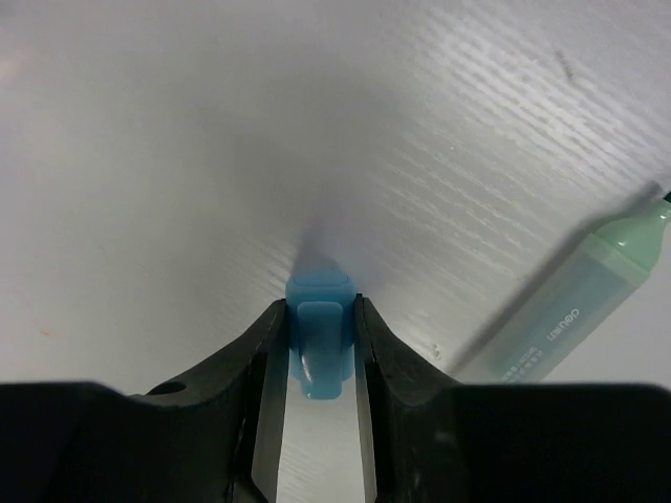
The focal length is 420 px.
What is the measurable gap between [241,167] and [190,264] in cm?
4.6

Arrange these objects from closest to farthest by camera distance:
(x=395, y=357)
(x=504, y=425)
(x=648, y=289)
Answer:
1. (x=504, y=425)
2. (x=395, y=357)
3. (x=648, y=289)

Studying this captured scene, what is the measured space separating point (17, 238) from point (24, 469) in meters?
0.18

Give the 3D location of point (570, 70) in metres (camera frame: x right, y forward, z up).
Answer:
(0.072, 0.126, 0.057)

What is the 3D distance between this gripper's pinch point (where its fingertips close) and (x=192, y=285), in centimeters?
5.7

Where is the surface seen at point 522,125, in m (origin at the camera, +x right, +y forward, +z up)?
(0.060, 0.133, 0.042)

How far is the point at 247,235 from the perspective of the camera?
6.17 inches

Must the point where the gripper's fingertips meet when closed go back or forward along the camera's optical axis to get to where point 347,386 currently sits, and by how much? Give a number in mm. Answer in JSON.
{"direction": "forward", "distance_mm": 26}

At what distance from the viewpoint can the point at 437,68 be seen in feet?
0.43

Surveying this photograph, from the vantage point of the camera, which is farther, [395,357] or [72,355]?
[72,355]

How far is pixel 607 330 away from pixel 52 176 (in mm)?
219

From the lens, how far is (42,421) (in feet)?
0.11

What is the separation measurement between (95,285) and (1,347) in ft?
0.21

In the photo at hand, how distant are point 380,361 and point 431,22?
10.3cm

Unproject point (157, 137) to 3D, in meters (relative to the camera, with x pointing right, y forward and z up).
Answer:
(-0.064, 0.148, 0.042)

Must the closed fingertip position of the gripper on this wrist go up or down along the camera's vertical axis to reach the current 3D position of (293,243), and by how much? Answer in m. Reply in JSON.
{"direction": "up", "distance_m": 0.023}

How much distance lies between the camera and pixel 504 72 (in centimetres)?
12.8

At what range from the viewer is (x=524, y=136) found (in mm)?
134

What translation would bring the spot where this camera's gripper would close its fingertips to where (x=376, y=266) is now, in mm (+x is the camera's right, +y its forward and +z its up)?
(20, 6, 15)

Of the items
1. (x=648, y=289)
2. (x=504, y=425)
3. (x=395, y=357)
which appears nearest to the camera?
(x=504, y=425)

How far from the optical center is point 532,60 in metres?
0.13

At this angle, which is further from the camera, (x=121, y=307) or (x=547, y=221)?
(x=121, y=307)

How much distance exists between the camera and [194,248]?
0.529ft

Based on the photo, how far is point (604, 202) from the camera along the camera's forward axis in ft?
0.45

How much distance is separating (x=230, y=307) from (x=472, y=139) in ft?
0.36

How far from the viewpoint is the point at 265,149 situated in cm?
14.5

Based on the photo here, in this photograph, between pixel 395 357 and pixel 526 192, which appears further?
pixel 526 192
